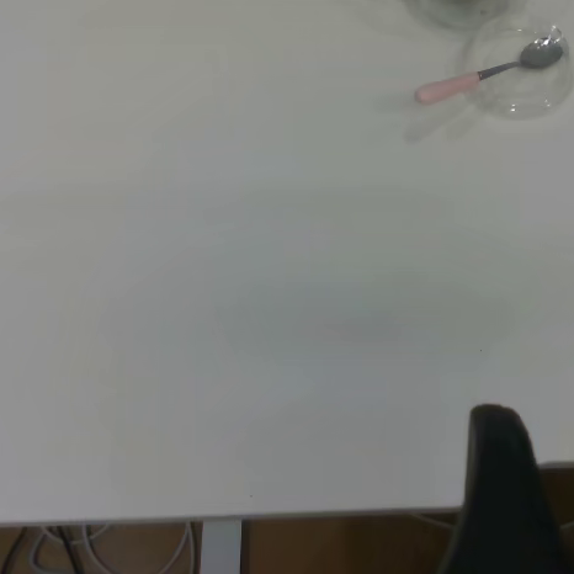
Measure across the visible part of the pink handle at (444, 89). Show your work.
Physical size ≈ 5.1 cm
Edges: (415, 97), (478, 80)
Size in pixels = √((478 - 415)² + (97 - 80)²) = 65 px
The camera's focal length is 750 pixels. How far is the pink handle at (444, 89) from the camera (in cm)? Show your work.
Depth = focal length × physical size / size in pixels = 750 × 5.1 / 65 = 58.8 cm
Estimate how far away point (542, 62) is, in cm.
58.8
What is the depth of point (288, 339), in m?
0.491
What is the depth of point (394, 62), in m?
0.590
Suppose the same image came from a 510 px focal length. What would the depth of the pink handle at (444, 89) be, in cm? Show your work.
Depth = focal length × physical size / size in pixels = 510 × 5.1 / 65 = 40.0 cm
